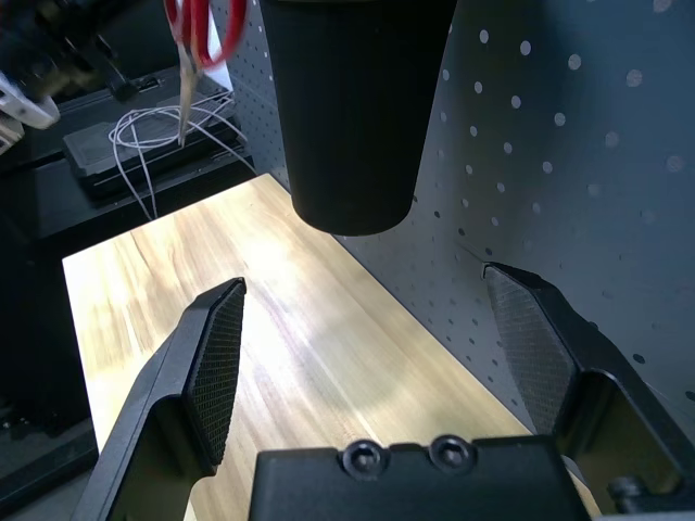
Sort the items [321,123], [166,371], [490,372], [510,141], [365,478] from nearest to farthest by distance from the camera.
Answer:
[365,478], [166,371], [321,123], [510,141], [490,372]

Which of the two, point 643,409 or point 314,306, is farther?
point 314,306

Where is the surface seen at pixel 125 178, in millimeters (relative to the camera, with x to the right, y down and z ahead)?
(-329, -125, 647)

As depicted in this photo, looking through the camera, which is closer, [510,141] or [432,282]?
[510,141]

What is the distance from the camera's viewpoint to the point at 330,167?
0.472ft

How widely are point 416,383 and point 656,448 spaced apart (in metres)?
0.29

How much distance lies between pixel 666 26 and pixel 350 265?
13.12 inches

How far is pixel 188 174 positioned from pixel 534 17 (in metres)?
0.57

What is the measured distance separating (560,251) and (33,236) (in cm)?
67.4

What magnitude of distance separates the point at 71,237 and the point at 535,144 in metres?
0.64

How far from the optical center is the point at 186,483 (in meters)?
0.09

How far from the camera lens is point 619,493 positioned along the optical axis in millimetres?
67

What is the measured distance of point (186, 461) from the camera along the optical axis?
0.09m

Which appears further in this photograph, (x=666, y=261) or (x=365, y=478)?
(x=666, y=261)

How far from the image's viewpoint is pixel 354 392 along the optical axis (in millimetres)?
350

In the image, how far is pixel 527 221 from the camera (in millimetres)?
233

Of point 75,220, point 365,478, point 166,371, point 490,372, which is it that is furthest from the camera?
point 75,220

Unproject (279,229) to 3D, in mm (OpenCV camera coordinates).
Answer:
(-73, -36, 504)

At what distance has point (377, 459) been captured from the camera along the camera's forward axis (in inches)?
2.44

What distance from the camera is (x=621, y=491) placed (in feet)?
0.22

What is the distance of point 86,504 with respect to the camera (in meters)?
0.06

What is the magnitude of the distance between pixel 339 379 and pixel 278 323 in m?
0.08

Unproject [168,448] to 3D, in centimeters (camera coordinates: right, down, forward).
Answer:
(-3.2, 3.5, 7.9)
